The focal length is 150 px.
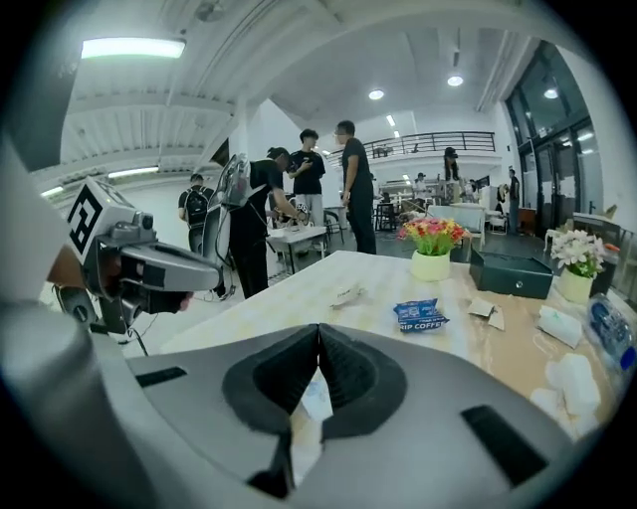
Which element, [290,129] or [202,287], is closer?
[202,287]

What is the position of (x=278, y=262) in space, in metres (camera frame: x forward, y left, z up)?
(2.178, 0.568, -0.193)

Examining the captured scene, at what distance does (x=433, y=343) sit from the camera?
223 mm

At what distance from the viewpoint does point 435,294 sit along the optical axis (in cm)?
34.7

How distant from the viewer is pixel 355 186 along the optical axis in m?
1.46

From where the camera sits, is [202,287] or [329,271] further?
[329,271]

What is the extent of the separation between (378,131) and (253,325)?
7.76 m

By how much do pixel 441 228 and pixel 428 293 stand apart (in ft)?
0.61

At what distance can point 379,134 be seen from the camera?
5.27m

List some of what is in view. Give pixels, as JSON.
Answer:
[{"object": "sachet", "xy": [419, 315]}]

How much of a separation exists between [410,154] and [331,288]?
6855 millimetres

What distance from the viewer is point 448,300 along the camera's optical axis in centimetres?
31.3

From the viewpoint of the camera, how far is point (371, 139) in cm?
556.0

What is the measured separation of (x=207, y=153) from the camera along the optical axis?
2543 mm

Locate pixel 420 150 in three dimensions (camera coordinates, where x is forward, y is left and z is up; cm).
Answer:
(455.8, -409.5, 392.3)

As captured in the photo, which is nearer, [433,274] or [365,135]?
[433,274]

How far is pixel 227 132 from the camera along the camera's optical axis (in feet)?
6.64

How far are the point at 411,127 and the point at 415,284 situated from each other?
7.31 metres
